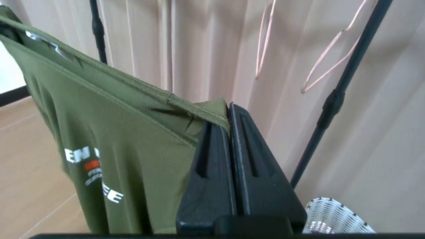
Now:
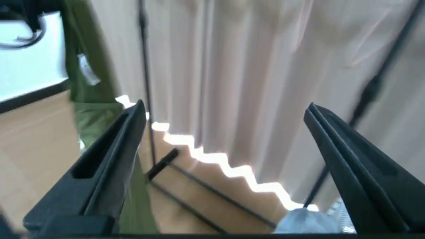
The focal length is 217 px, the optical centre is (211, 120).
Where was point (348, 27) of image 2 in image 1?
[309, 36]
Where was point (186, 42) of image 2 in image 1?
[151, 47]
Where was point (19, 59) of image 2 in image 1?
out of view
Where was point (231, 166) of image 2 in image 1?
hidden
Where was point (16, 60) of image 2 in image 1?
out of view
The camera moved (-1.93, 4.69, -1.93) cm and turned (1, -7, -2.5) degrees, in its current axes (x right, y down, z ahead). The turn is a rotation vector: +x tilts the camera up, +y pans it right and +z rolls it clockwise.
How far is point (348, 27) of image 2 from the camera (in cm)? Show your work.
In image 1: (309, 36)
Lens distortion: small
With the camera's turn undone = (309, 36) rotated by (-1, 7, 2.5) degrees = (346, 40)
Parallax in y = 40 - 27 = 13 px
Pixels from centre = 40 - 120 = -80 px
Depth = (focal length * move down - pixels from centre * move ahead) / parallax = (217 * 4.69 - (-80) * (-1.93)) / 13 = (1017.73 - 154.4) / 13 = 863.33 / 13 = 66.4 cm
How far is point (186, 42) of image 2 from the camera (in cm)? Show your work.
In image 1: (151, 47)
Lens distortion: small
With the camera's turn undone = (151, 47) rotated by (-1, 7, 2.5) degrees = (182, 51)
Parallax in y = 51 - 42 = 9 px, too small to triangulate
Estimated depth ≈ 98.1 cm
